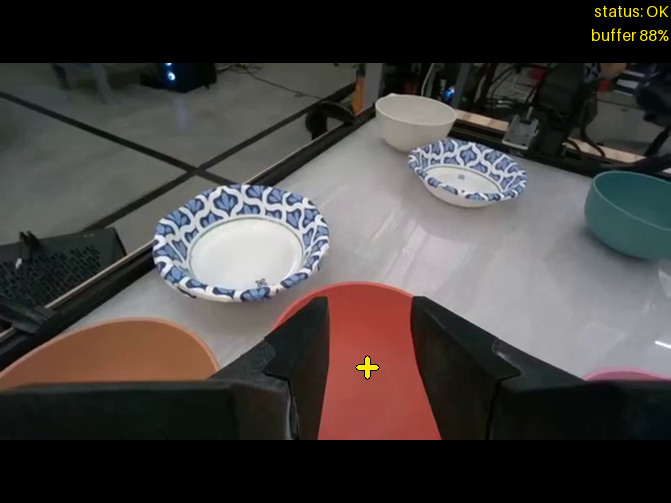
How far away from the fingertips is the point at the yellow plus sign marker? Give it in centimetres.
19.4 centimeters
